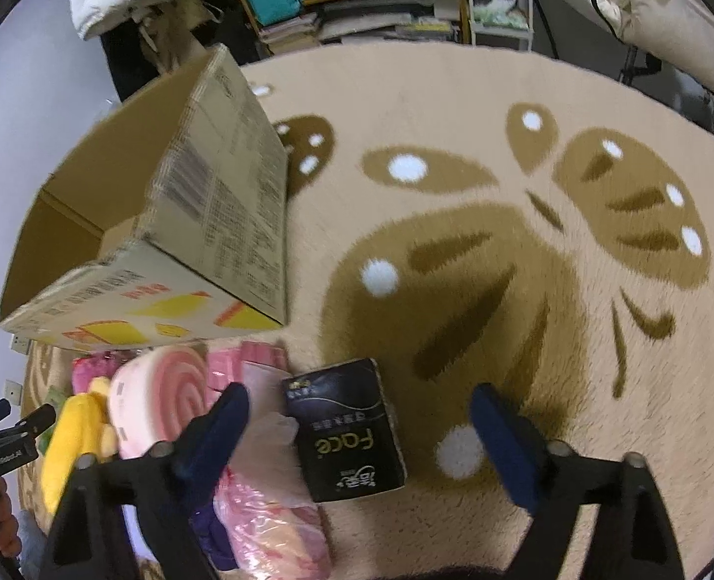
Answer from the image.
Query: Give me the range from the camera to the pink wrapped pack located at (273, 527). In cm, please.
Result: 10.8
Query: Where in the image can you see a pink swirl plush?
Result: (163, 399)
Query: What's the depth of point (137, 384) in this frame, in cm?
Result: 12.6
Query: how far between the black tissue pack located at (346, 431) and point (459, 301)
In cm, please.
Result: 8.9
